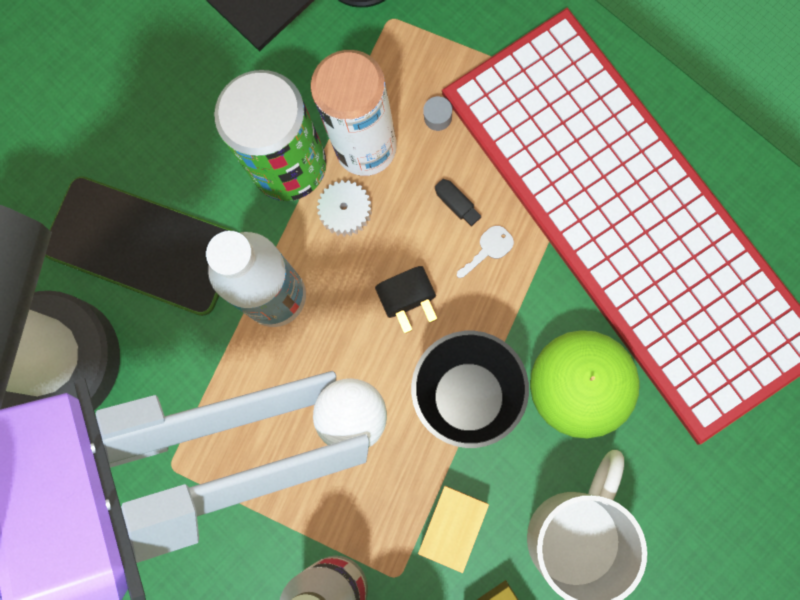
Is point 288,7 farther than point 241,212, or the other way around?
point 241,212

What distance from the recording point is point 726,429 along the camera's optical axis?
0.706 m

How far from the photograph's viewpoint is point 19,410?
1.456 feet

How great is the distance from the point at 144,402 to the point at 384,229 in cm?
33.9

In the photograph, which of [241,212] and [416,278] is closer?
[416,278]

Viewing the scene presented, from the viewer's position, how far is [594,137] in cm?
73.9

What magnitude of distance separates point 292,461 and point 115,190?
1.358ft

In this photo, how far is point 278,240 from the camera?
29.86 inches

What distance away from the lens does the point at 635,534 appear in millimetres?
616

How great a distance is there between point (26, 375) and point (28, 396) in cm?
7.1

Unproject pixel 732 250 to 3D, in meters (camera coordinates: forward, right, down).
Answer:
(0.714, 0.265, -0.040)

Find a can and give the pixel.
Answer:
[355, 111]

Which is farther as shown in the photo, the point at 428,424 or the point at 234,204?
the point at 234,204

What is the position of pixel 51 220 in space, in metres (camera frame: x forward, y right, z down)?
(0.775, -0.302, -0.069)

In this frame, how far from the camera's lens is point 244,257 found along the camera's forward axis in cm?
59.8

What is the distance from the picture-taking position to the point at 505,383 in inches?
27.51

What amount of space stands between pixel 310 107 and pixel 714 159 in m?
0.346

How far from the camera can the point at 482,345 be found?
0.669 m
